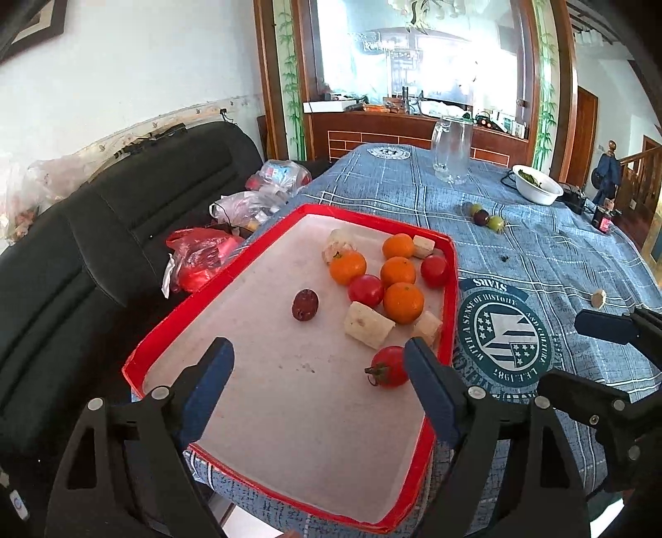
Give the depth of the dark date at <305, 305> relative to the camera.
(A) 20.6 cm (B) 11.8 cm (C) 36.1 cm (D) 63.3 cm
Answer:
(A) 20.6 cm
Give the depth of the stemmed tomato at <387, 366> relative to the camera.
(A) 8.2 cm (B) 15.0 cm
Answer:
(B) 15.0 cm
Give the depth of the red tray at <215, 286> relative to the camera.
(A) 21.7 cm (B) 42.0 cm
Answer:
(A) 21.7 cm
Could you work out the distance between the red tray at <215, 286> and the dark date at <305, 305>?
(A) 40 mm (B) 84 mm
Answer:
(B) 84 mm
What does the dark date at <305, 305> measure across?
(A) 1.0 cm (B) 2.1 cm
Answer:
(B) 2.1 cm
